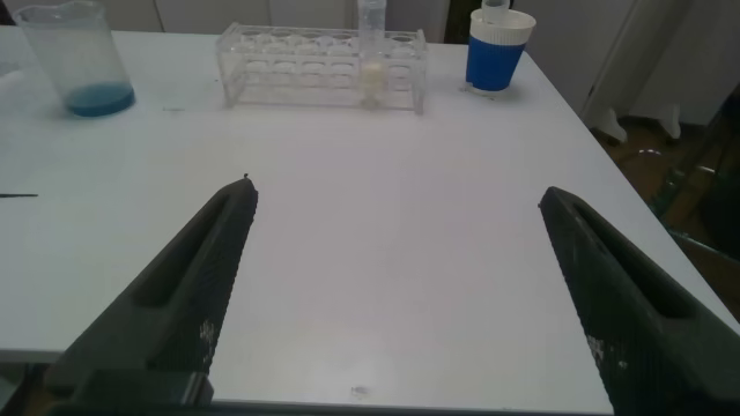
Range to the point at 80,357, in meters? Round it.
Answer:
around 0.06 m
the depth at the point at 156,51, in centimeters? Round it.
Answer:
around 57 cm
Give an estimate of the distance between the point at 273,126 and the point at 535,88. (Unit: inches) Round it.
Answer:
around 14 in
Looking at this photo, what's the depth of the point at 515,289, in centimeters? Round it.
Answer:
around 27 cm
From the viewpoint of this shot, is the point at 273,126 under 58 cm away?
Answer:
yep
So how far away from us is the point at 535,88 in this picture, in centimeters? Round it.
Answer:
around 52 cm
